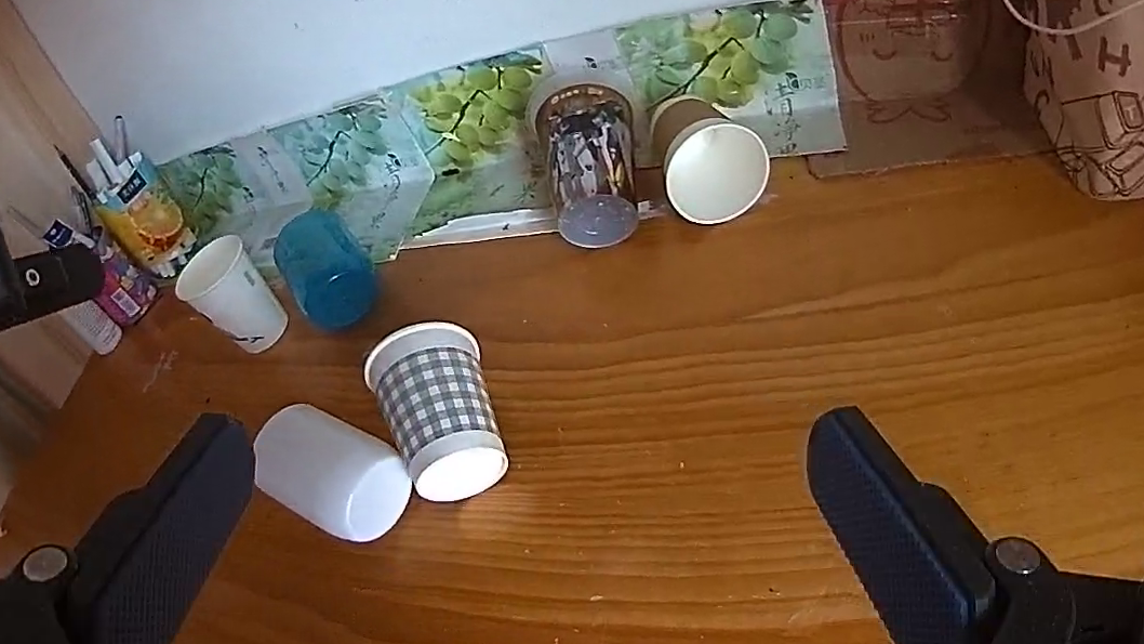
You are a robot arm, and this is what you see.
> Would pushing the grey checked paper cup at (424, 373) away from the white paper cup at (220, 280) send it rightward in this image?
yes
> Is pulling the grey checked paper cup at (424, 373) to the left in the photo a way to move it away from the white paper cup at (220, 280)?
no
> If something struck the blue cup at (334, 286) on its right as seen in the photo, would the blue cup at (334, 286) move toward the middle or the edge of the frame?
the edge
